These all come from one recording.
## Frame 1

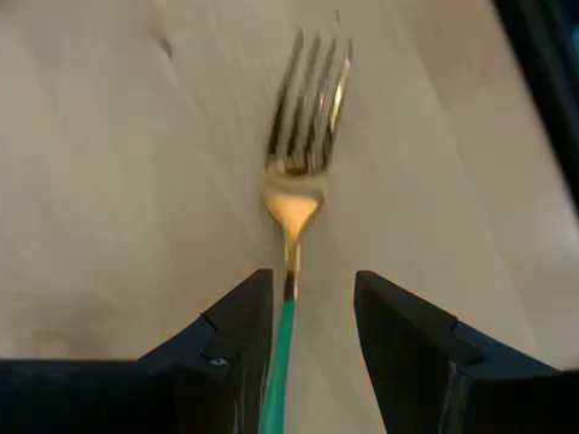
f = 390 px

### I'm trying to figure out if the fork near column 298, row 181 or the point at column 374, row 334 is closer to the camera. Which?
point at column 374, row 334

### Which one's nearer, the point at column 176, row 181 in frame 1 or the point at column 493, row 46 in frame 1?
point at column 176, row 181 in frame 1

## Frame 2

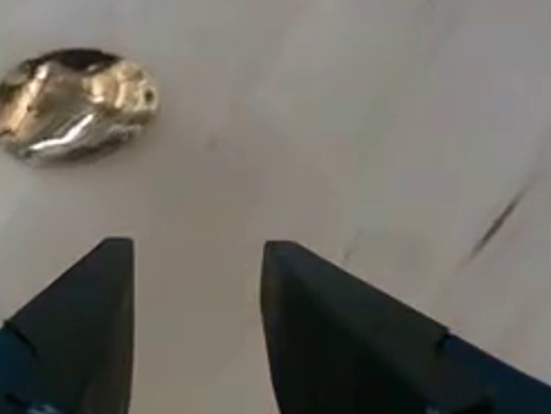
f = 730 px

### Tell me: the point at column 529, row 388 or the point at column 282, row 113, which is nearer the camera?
point at column 529, row 388

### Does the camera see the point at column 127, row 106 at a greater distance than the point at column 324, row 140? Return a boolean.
False

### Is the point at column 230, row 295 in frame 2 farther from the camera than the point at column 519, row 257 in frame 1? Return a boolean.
True

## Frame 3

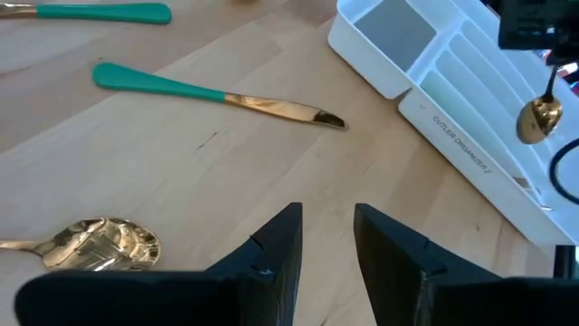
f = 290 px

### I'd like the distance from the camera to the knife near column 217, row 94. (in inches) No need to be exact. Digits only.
10

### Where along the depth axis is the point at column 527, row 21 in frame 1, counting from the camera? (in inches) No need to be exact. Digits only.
7

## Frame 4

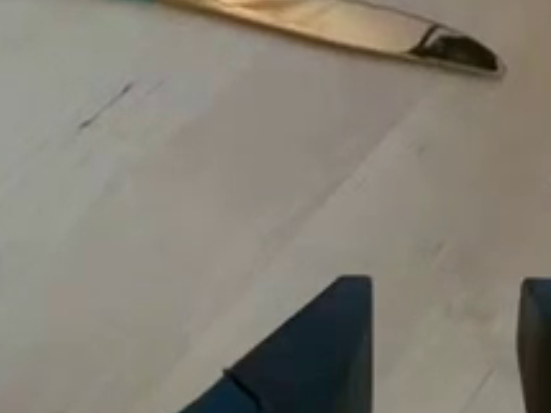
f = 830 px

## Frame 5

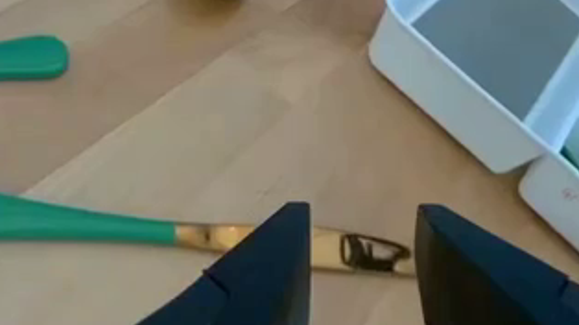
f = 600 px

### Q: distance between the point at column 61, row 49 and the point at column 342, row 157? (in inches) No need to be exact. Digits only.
6

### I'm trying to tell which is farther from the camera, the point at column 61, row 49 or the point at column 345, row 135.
point at column 345, row 135

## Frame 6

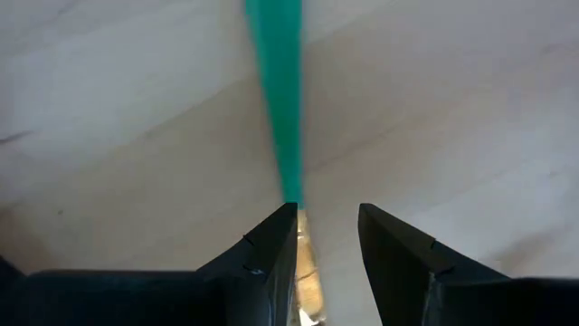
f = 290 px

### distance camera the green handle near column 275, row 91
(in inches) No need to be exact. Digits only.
5

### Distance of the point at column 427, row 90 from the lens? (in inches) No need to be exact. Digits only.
5

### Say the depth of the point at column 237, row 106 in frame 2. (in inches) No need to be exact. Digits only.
10

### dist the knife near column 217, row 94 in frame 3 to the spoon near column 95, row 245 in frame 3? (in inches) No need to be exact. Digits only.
6

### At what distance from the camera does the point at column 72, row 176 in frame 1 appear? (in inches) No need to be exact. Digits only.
5

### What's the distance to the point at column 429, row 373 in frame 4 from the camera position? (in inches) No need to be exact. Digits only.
10

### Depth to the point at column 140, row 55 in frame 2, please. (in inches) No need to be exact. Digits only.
10

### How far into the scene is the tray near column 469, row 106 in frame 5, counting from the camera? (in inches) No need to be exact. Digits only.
13

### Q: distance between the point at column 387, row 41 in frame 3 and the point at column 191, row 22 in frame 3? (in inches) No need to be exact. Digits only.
10

